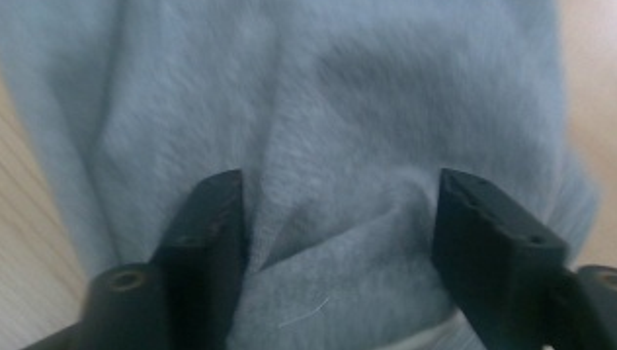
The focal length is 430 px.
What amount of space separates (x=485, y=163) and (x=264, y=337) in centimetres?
8.1

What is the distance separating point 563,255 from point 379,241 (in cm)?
5.5

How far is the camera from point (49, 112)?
0.440ft

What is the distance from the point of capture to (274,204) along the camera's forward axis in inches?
4.60

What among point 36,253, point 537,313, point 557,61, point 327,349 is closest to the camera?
point 537,313

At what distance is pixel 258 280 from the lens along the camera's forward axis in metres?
0.12

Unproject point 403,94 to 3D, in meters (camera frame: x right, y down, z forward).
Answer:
(0.030, -0.025, 0.134)

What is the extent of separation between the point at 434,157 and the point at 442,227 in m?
0.04

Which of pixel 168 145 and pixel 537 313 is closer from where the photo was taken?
pixel 537 313

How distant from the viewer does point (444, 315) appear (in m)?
0.11

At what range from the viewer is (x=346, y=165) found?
0.13 m

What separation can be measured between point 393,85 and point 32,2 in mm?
133

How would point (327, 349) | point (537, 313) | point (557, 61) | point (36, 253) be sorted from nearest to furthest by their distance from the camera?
point (537, 313) < point (327, 349) < point (36, 253) < point (557, 61)

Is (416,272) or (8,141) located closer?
(416,272)

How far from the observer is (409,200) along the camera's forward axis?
0.406 ft

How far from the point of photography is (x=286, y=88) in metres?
0.13

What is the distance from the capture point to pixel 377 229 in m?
0.12

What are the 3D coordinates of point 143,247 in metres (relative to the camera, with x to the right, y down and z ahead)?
(-0.044, 0.020, 0.114)

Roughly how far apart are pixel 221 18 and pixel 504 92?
95 mm

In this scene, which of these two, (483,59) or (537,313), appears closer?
(537,313)

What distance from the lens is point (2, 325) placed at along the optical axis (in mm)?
125

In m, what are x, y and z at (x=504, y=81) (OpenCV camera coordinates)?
(0.062, -0.030, 0.134)
